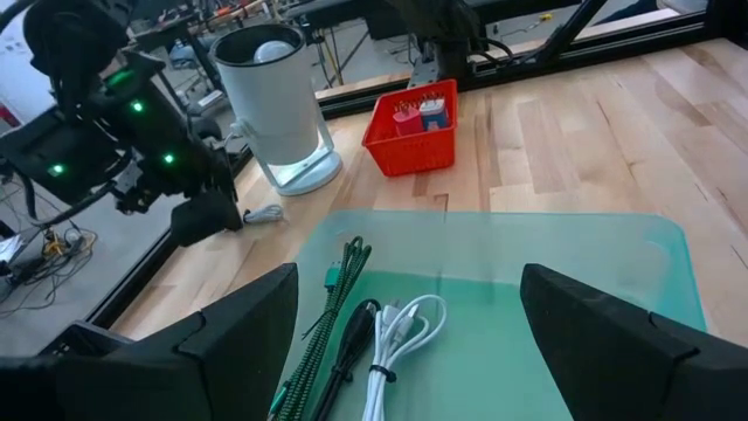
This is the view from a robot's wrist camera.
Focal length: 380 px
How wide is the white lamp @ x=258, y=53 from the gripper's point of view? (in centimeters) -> About 10.4 cm, judging by the image.
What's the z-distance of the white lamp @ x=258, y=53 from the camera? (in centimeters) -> The white lamp @ x=258, y=53 sits about 44.1 cm away.
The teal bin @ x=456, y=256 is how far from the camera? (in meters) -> Maybe 0.341 m.
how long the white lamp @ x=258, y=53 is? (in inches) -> 8.2 in or so.
